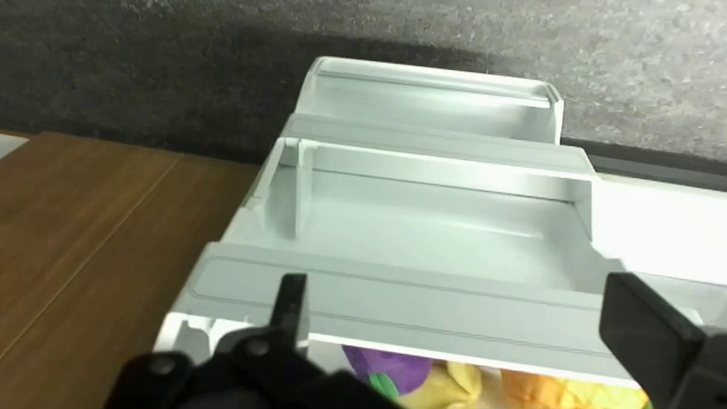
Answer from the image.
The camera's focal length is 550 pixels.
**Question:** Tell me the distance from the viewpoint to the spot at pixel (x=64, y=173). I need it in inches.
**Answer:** 47.7 in.

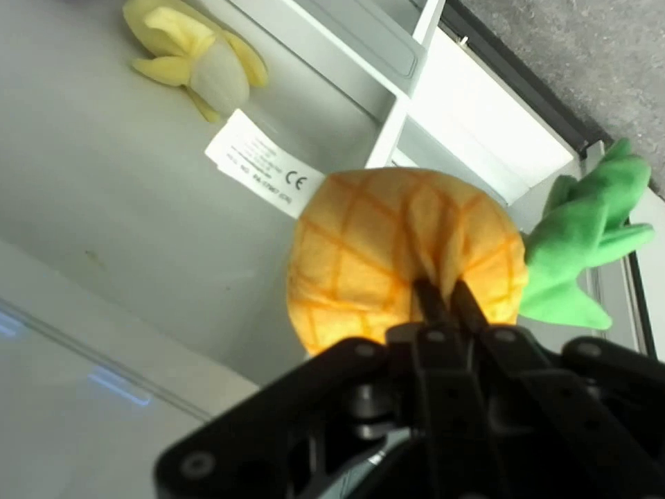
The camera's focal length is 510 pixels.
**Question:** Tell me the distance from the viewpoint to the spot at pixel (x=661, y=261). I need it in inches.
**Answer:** 37.7 in.

